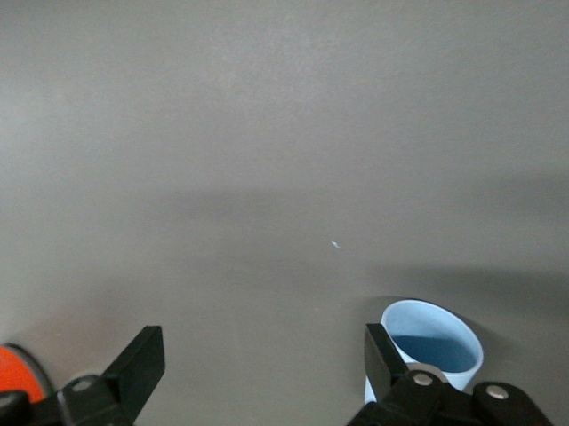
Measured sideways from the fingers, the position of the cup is one hundred thirty-six millimetres right.
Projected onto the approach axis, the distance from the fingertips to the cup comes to one hundred thirty-nine millimetres.
